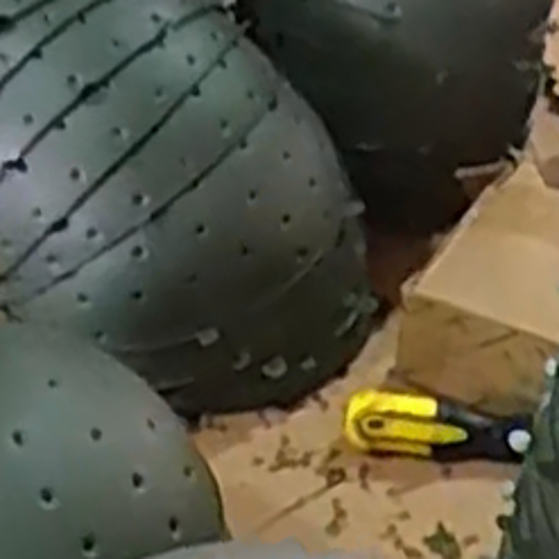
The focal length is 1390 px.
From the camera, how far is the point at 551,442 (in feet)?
1.767

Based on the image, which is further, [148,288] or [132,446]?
[148,288]

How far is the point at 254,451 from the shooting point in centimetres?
77.0

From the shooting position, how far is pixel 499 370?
2.616ft

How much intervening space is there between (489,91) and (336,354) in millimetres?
191

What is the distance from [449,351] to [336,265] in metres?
0.082

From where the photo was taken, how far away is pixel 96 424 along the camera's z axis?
548 millimetres

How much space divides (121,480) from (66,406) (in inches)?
1.37

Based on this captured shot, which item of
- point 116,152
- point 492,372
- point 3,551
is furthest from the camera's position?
point 492,372

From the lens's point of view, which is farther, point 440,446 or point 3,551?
point 440,446

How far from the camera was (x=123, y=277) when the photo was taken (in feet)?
2.411

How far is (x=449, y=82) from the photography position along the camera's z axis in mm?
838

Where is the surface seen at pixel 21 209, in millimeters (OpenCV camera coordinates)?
(-132, -37, 731)

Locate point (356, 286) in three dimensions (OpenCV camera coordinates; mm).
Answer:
(45, 4, 808)

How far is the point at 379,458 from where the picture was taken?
2.510 ft

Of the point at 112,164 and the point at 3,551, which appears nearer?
the point at 3,551

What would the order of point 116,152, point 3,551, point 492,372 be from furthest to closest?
point 492,372
point 116,152
point 3,551

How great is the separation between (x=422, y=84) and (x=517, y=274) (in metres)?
0.128

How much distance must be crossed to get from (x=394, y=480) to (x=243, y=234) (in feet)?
0.514

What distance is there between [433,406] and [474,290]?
7.3 cm

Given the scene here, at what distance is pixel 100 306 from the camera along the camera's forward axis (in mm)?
752

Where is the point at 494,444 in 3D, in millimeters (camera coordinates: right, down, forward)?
(118, 91, 767)

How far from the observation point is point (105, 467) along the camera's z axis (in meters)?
0.542
